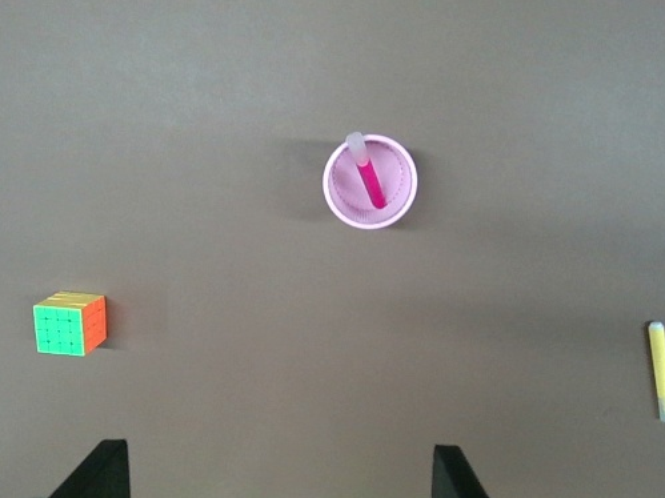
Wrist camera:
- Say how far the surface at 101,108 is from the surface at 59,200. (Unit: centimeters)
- roughly 12 centimeters
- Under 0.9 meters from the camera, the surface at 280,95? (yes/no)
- Yes
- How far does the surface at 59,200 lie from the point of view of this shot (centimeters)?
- The surface at 59,200 sits about 62 centimeters away.
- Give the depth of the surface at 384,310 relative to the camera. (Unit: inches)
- Approximately 25 inches.
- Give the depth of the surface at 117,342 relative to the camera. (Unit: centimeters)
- 65 centimeters from the camera.
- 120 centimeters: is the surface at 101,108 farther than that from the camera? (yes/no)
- No
